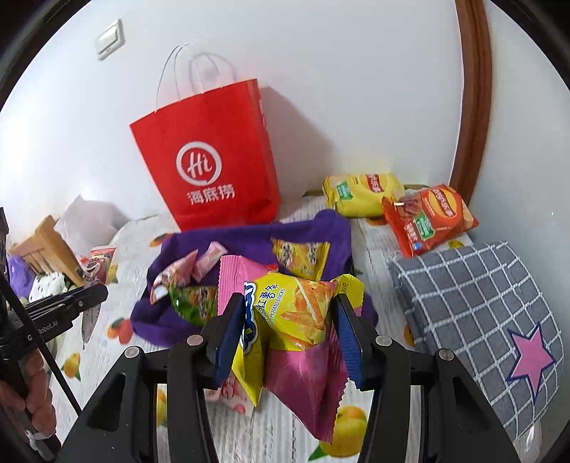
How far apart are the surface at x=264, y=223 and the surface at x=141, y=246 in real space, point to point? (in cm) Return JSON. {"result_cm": 31.7}
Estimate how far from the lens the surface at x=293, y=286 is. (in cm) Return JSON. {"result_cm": 10.8}
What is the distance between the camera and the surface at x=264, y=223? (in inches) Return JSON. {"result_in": 17.3}
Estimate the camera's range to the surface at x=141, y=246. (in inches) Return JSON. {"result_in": 17.7}
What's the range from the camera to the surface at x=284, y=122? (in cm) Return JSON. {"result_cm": 40.1}
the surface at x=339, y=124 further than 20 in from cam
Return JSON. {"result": false}
